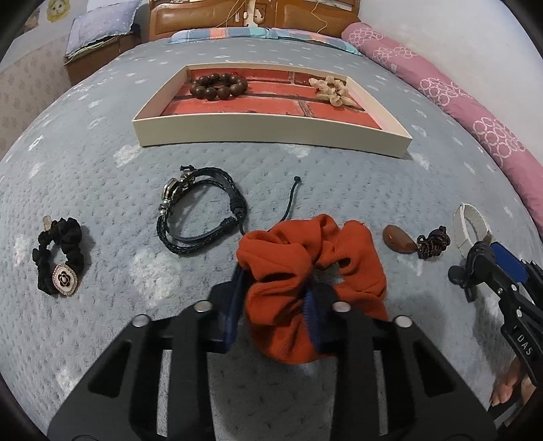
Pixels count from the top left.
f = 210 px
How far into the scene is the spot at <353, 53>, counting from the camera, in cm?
103.1 cm.

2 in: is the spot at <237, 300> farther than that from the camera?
Yes.

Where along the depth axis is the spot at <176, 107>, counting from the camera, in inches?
9.8 in.

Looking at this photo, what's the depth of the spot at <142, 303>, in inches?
4.2 in.

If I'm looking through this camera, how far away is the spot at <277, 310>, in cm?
8.9 cm.

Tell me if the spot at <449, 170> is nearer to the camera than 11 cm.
No.

